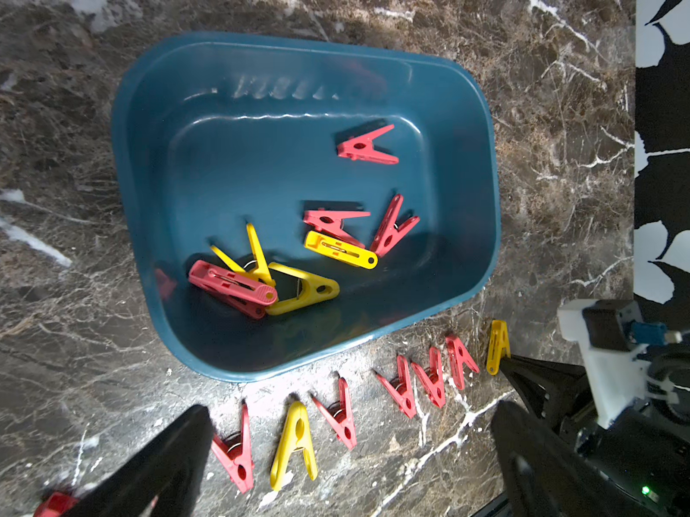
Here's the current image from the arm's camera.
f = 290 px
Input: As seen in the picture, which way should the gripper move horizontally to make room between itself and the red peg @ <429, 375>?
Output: left
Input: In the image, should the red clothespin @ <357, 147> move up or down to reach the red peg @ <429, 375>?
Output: down
